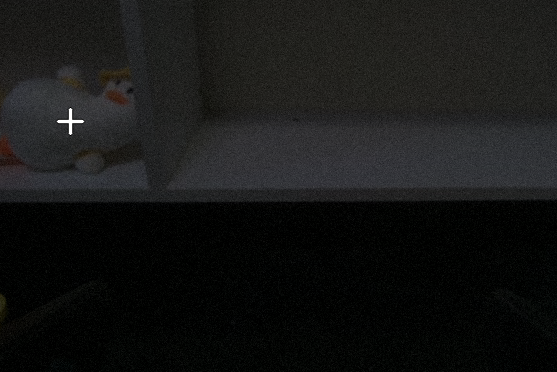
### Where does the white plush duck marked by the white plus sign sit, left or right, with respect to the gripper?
The white plush duck marked by the white plus sign? left.

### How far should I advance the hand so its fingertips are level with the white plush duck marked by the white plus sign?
That'd be 213 mm.

